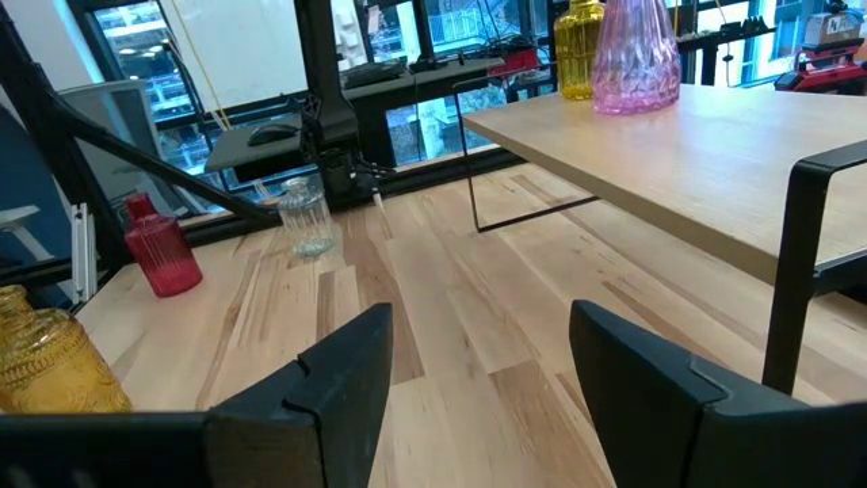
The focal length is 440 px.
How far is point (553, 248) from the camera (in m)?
0.48
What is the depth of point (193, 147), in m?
3.12
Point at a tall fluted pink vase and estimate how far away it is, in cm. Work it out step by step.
Pixel: (637, 65)
Opposite edges: (595, 56), (679, 56)
Apparent size = 679 - 595 = 84 px
Real size ≈ 6.3 cm
Distance from the camera = focal length × real size / apparent size = 440 × 6.3 / 84 = 33.0 cm
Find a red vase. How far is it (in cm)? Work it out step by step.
Pixel: (157, 244)
Opposite edges: (133, 195), (181, 292)
Apparent size = √((181 - 133)² + (292 - 195)²) = 108 px
Real size ≈ 13.1 cm
Distance from the camera = focal length × real size / apparent size = 440 × 13.1 / 108 = 53.4 cm
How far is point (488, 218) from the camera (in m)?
0.59
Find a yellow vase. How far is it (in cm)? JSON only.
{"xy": [58, 380], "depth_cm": 31.3}
